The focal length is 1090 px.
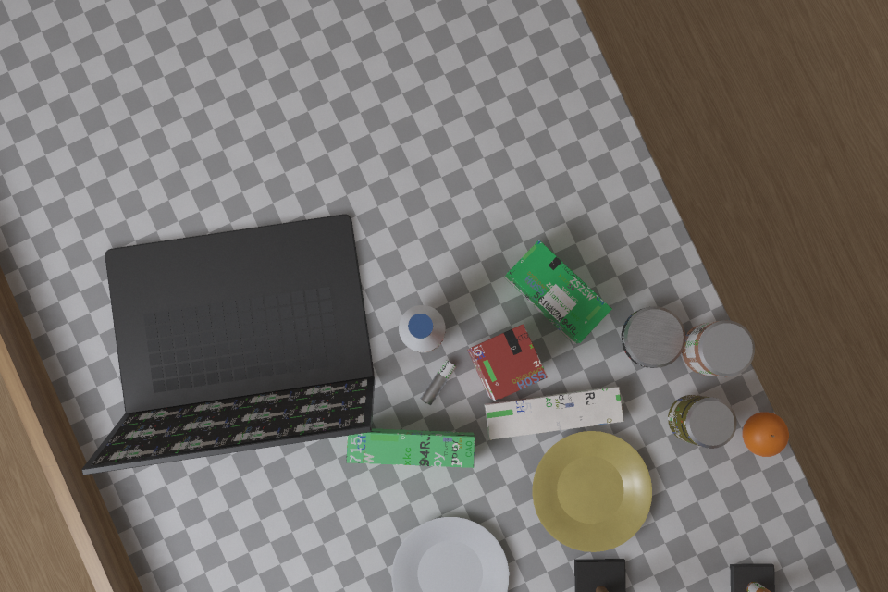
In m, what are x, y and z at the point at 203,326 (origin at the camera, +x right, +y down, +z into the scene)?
(-0.337, 0.042, 1.530)

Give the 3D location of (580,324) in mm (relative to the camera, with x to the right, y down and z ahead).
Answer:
(183, 38, 1467)

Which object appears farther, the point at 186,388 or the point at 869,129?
the point at 869,129

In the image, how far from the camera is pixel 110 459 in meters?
1.33

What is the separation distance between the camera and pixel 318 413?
4.578ft

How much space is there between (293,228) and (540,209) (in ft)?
1.15

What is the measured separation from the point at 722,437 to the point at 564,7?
64.5cm

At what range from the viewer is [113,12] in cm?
157.1

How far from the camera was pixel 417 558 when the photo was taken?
151.6 centimetres

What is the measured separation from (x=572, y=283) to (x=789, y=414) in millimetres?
922

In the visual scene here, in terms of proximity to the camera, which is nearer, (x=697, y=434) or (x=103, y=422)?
(x=697, y=434)

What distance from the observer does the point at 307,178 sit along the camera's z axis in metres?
1.56

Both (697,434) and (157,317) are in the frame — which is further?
(157,317)

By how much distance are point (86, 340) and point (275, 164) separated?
364 mm

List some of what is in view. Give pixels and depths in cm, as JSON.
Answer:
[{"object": "can", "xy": [702, 421], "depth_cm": 141.3}, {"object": "battery", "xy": [437, 382], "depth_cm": 152.0}]

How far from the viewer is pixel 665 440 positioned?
1533mm

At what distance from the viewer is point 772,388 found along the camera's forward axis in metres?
2.19

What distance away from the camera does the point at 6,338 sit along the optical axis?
1.45 m
